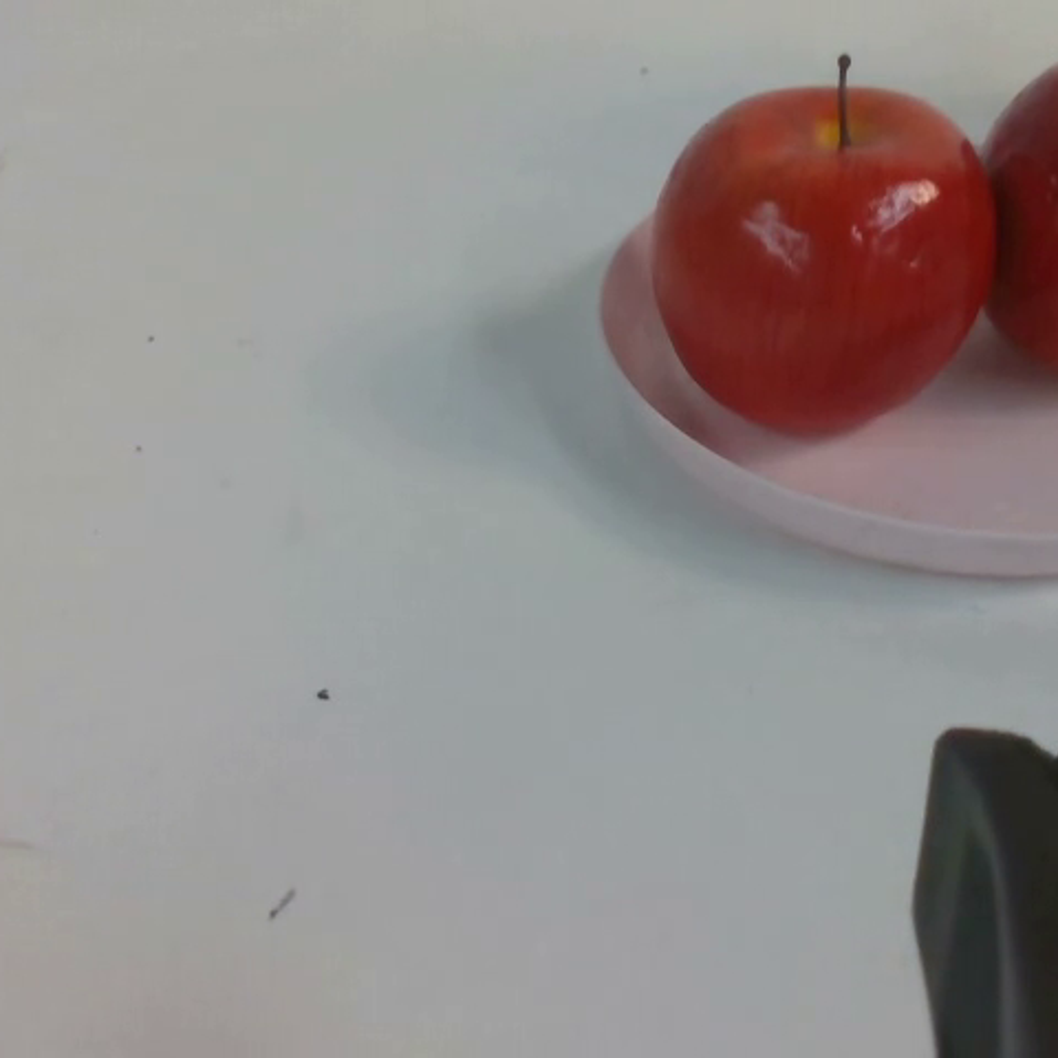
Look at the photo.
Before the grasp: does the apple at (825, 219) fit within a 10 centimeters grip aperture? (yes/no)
Yes
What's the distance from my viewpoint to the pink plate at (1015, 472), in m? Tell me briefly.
In this image, the depth of the pink plate at (1015, 472) is roughly 0.327 meters.
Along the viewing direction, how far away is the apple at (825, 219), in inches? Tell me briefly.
The apple at (825, 219) is at a depth of 11.3 inches.
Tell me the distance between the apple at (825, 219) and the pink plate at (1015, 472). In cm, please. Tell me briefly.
From the apple at (825, 219) to the pink plate at (1015, 472) it is 8.5 centimeters.
